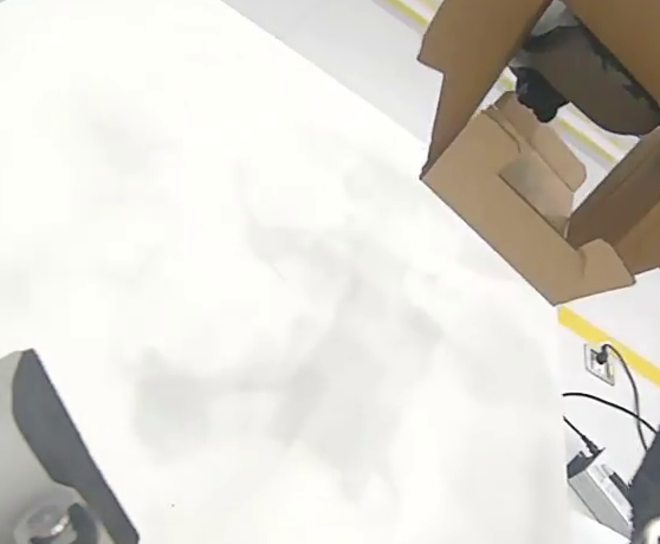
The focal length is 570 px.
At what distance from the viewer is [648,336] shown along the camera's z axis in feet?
6.576

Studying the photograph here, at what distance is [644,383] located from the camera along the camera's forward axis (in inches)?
70.11

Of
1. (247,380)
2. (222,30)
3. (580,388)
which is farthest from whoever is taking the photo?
(580,388)

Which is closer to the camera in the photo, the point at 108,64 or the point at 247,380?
the point at 247,380

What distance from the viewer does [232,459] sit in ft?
1.070

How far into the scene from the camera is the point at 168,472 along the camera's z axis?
0.995 feet

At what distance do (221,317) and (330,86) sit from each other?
388mm

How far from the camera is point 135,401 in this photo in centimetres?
32.4

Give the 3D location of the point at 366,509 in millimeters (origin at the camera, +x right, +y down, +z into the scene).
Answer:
(22, 150, 344)

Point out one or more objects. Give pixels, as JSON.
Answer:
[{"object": "carton", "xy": [588, 122]}]

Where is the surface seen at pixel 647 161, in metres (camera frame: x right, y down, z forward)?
(0.133, -0.047, 0.236)

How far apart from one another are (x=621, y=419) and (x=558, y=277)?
1632 millimetres

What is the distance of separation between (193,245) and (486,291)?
0.998 feet

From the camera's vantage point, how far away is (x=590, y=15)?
0.615ft

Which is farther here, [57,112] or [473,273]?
[473,273]

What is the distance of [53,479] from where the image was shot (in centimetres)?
8.3

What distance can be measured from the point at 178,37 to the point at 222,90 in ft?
0.250

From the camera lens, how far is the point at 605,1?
179 mm
